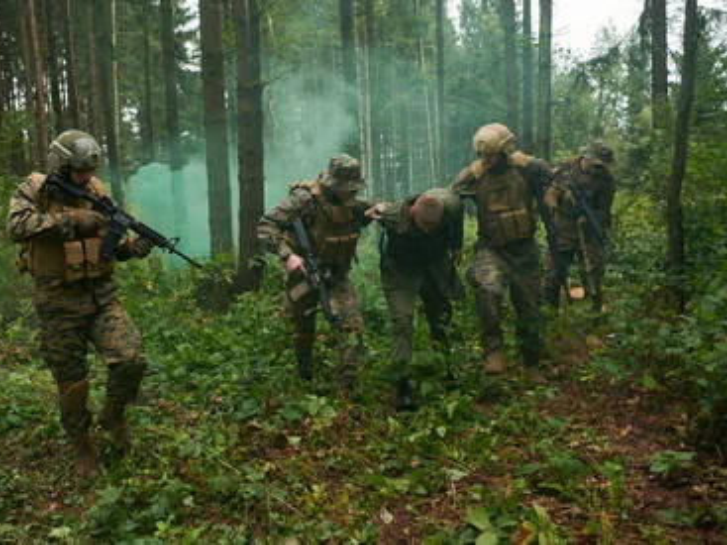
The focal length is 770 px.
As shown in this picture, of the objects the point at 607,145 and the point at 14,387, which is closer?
the point at 14,387

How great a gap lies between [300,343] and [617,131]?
674 inches

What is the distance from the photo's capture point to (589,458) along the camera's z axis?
5.03 meters

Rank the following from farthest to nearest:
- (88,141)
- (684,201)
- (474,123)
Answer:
(474,123) > (684,201) > (88,141)

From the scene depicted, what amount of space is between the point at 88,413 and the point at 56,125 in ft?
55.1

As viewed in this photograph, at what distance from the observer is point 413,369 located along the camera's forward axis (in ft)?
20.8

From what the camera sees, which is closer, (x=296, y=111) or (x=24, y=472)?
(x=24, y=472)

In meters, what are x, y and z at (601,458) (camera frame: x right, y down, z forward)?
(1.48, 1.17, 5.02)

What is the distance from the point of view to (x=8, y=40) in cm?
2730

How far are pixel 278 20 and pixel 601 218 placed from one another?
24719 millimetres

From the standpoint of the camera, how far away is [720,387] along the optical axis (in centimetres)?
492

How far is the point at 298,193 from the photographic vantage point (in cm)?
654

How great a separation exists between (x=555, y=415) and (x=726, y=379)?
131cm

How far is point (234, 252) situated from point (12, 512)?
280 inches

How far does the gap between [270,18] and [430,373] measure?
91.8 ft

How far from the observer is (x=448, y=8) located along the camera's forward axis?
39605 millimetres

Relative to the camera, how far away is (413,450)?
519 centimetres

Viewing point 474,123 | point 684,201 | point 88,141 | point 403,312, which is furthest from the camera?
point 474,123

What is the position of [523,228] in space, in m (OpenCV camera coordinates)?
(1.39, -0.38, 6.95)

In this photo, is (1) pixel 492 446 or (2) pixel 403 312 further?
(2) pixel 403 312

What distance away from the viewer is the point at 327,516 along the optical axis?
14.2 feet

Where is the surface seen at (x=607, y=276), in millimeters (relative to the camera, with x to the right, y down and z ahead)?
(3300, 54, 10941)

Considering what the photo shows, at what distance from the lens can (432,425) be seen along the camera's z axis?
18.0 feet
